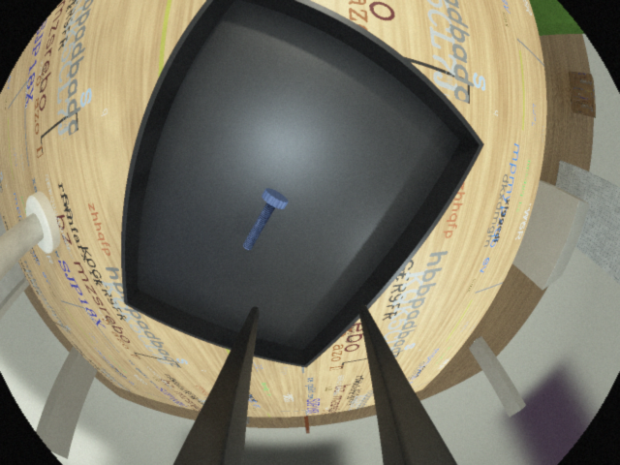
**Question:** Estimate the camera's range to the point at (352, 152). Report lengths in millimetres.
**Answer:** 150

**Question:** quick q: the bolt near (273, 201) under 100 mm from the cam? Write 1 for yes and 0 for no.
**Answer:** 0

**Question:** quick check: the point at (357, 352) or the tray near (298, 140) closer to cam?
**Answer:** tray near (298, 140)

